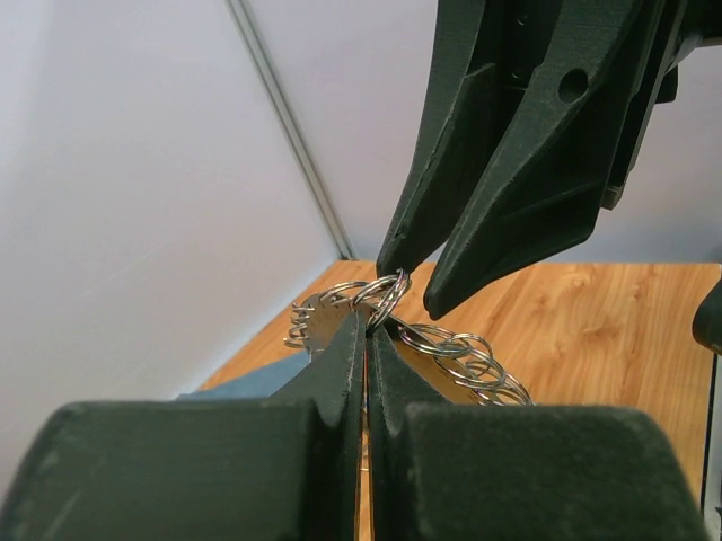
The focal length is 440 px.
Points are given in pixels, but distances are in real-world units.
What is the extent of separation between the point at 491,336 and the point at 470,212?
0.51m

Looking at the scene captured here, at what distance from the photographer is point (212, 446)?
0.107 feet

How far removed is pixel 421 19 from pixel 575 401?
58.2cm

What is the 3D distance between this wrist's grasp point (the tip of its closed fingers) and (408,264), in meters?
0.03

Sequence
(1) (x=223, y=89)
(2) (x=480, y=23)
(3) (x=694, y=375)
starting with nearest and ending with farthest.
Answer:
(2) (x=480, y=23)
(3) (x=694, y=375)
(1) (x=223, y=89)

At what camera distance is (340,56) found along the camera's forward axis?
2.577 ft

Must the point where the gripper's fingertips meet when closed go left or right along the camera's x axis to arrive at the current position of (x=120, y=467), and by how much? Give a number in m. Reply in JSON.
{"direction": "left", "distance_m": 0.017}

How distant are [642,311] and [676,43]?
19.26 inches

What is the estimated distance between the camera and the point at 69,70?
63.6 cm

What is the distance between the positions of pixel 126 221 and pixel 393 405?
0.75 metres

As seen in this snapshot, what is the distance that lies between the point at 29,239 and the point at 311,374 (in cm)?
69.3

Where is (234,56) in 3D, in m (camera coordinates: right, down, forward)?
(-0.257, -0.417, 0.837)

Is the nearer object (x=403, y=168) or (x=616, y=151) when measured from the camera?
(x=616, y=151)

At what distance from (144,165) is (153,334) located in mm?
282

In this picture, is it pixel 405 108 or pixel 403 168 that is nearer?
pixel 405 108

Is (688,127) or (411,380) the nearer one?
(411,380)

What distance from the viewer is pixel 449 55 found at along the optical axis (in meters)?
0.15

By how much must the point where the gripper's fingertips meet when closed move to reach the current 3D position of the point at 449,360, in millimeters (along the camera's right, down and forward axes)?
(29, 11, 1)

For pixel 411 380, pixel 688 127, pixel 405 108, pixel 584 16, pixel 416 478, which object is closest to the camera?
pixel 416 478

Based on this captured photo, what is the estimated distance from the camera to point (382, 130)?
82.3cm

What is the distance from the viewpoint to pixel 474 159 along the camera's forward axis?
0.17 meters

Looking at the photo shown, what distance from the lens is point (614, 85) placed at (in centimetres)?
13.4

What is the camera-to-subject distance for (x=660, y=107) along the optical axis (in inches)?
22.26

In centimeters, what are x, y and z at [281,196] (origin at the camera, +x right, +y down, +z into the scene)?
(-18.3, -16.5, 93.3)

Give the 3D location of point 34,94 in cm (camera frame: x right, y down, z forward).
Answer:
(-46.4, -25.1, 60.6)

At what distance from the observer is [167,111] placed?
2.443 ft

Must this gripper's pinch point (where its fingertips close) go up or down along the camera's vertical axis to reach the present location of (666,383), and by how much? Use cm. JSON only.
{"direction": "down", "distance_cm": 9.5}
